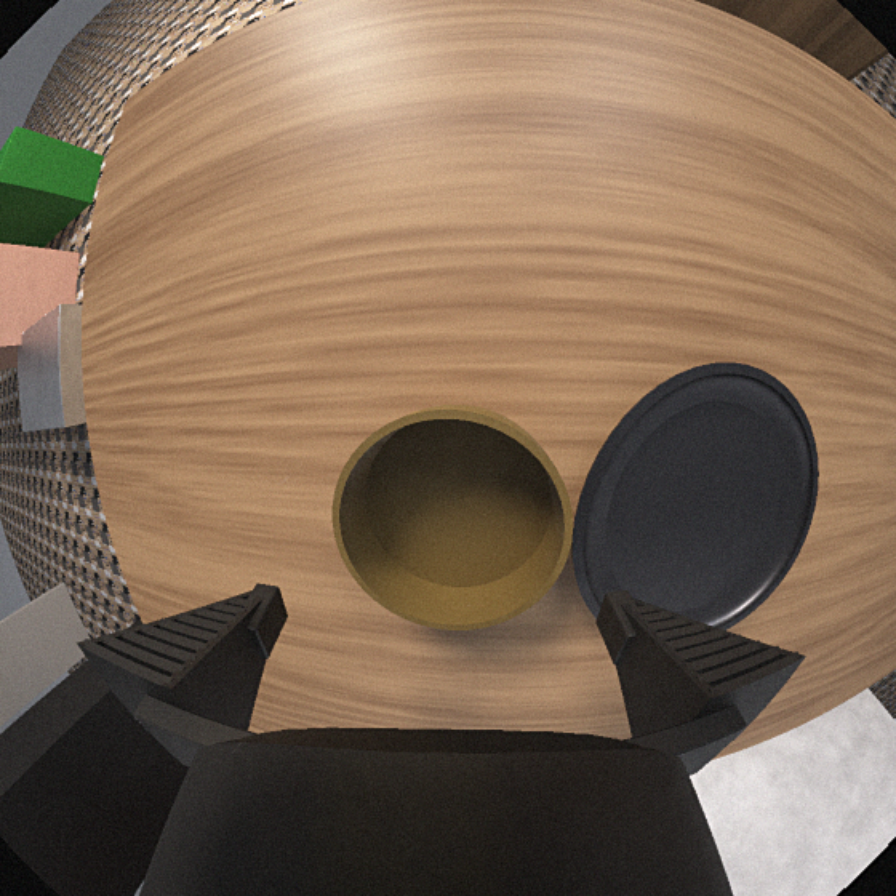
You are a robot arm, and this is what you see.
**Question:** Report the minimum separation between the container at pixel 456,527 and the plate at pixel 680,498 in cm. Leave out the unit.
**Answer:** 0.6

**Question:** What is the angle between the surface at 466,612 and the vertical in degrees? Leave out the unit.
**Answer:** 1

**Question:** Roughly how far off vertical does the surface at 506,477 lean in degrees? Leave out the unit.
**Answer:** 90

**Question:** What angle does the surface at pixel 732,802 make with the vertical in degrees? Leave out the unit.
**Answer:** 0

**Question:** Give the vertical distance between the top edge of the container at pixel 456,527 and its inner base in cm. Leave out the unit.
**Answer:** 2.4

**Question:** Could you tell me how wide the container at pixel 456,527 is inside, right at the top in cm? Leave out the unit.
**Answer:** 7.3

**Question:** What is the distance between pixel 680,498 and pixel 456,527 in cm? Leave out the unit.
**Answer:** 9.3

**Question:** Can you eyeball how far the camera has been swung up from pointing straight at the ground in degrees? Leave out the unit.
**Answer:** 14

